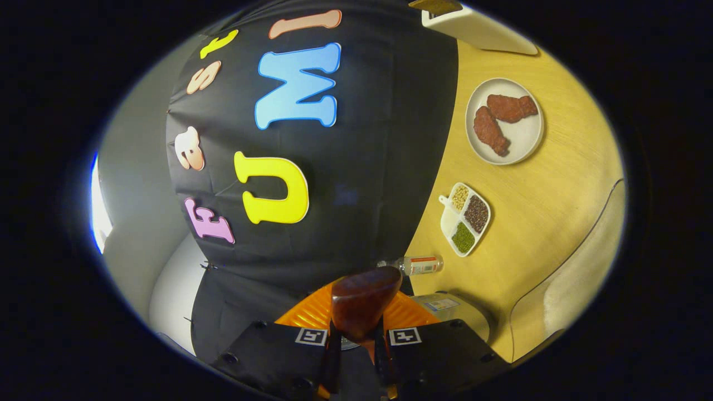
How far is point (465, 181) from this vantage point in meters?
0.40

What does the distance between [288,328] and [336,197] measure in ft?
1.81

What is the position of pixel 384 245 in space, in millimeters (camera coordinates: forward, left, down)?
(704, -102, 188)

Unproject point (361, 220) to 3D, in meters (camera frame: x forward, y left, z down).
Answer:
(0.647, -0.008, 0.065)

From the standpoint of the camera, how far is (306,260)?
733mm

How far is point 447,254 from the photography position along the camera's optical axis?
17.99 inches

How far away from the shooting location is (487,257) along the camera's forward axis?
0.29 meters

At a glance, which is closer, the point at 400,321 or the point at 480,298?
the point at 400,321

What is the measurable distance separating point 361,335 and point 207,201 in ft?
2.98

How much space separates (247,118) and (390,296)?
2.221 ft

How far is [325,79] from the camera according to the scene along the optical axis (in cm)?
40.3

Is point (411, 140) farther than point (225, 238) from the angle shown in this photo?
No

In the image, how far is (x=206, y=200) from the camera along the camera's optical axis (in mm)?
614

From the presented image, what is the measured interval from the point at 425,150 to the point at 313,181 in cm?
38.5

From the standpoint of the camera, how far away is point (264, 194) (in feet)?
1.95

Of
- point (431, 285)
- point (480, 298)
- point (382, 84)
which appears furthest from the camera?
point (431, 285)

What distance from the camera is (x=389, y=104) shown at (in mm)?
448

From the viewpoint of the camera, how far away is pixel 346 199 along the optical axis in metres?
0.61

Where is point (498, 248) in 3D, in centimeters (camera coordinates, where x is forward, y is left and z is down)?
(26.8, -28.0, 9.9)

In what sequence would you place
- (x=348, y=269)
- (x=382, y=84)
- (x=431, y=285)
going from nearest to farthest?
1. (x=382, y=84)
2. (x=431, y=285)
3. (x=348, y=269)

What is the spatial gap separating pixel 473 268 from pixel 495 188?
0.708 feet

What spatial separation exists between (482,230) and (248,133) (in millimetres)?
753

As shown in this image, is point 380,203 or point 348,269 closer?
point 380,203
